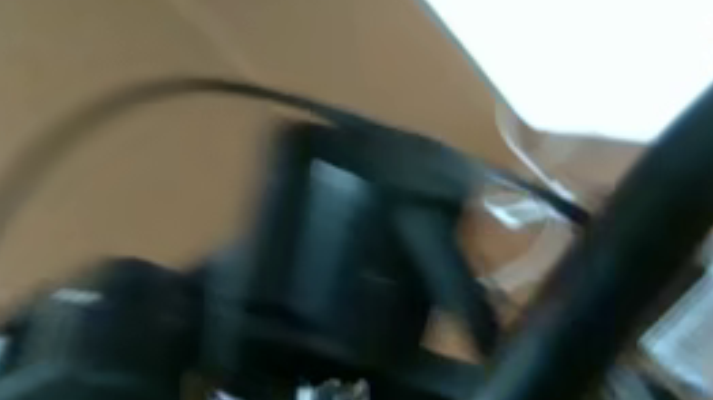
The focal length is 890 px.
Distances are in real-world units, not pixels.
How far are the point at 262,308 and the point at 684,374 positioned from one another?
0.408 ft

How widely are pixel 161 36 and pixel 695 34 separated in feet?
1.770

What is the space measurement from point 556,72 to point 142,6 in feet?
1.515

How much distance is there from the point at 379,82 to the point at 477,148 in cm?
15.6

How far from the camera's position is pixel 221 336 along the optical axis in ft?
0.886

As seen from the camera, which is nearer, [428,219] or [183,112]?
[428,219]

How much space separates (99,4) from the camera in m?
0.934

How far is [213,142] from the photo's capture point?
3.293ft

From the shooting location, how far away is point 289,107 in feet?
3.383

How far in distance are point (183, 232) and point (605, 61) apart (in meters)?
0.489

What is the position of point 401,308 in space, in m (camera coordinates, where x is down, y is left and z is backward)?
(0.032, -0.012, -0.266)

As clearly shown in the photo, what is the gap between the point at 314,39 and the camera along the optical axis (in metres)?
1.030

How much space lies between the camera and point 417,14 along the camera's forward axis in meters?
1.073

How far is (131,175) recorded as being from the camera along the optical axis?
97.6 cm

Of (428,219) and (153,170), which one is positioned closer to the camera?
(428,219)

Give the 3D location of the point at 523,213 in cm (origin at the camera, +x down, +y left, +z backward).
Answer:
(1.4, -18.1, -100.3)

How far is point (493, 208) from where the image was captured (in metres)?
1.056

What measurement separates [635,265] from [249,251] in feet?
0.682

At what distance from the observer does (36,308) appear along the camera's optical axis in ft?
0.977

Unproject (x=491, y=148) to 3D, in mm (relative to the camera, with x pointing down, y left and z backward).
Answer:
(-66, -165, -1134)
